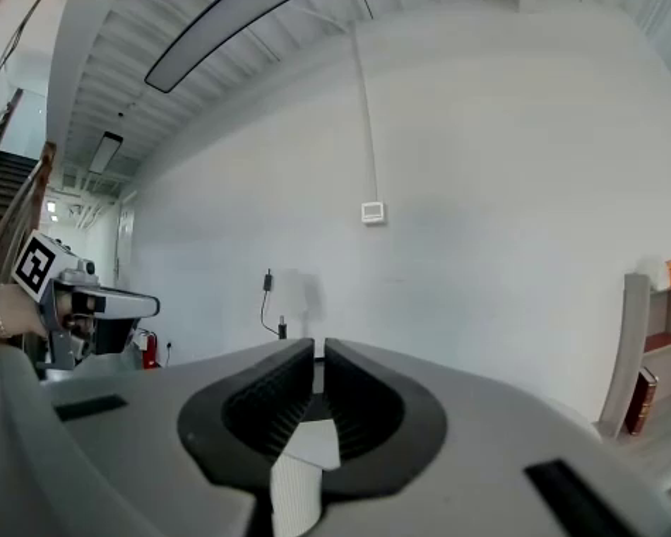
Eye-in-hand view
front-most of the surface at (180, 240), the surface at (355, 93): The surface at (355, 93).
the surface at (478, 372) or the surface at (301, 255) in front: The surface at (478, 372).
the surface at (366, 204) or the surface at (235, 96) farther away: The surface at (235, 96).
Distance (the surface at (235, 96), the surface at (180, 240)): 1.273 meters.
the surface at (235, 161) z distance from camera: 1.205 meters.
